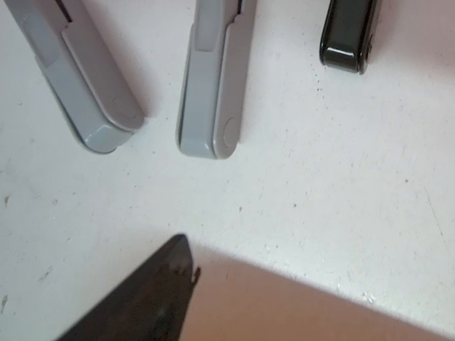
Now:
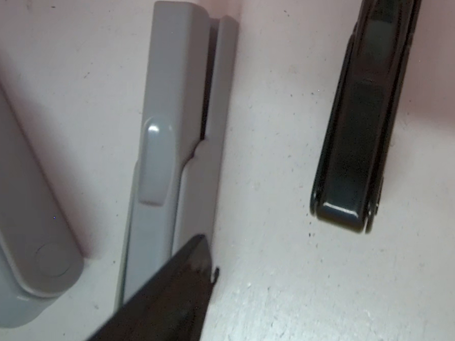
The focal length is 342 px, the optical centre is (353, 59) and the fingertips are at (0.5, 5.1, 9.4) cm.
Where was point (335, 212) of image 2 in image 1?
[338, 55]
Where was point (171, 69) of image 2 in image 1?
out of view
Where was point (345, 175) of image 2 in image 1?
[345, 25]
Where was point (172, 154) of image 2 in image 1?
[220, 14]
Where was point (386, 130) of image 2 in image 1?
out of view
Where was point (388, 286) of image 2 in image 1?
[376, 123]
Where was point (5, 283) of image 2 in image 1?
[96, 115]
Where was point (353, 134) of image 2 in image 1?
out of view
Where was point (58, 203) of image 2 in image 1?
[123, 76]
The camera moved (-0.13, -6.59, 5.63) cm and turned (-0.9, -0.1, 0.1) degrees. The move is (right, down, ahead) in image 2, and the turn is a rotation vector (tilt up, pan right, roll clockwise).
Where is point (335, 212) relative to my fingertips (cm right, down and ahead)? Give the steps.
In image 1: (338, 55)
Lens distortion: small
Without the rotation = (338, 55) rotated by (0.9, 0.1, -0.1) degrees = (339, 50)
Shift in y = 50 - 212 = -162 px
Pixels from centre = 50 - 59 = -9 px
Depth = (focal length * move down - pixels from centre * move ahead) / shift = (342 * (-6.59) - (-9) * 5.63) / (-162) = (-2253.78 - (-50.67)) / (-162) = -2203.11 / (-162) = 13.6 cm
Right of the camera: about -0.7 cm
Down from the camera: about 5.7 cm
Offset = (right, down, depth) - fingertips = (-0.7, 5.7, 13.6) - (0.5, 5.1, 9.4) = (-1.2, 0.6, 4.2) cm
If I closed now, would that point be between the fingertips? no
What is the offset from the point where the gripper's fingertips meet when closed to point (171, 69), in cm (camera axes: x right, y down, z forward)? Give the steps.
In image 1: out of view, so can't triangulate
Depth by eye: about 15.5 cm
Right of the camera = (x - centre x) * depth / focal length = (171 - 353) * 15.5 / 342 = -8.2 cm
Down from the camera = (y - centre y) * depth / focal length = (69 - 59) * 15.5 / 342 = 0.5 cm
Offset = (right, down, depth) - fingertips = (-8.2, 0.5, 15.5) - (0.5, 5.1, 9.4) = (-8.7, -4.6, 6.1) cm
If I closed now, would that point be between the fingertips? no
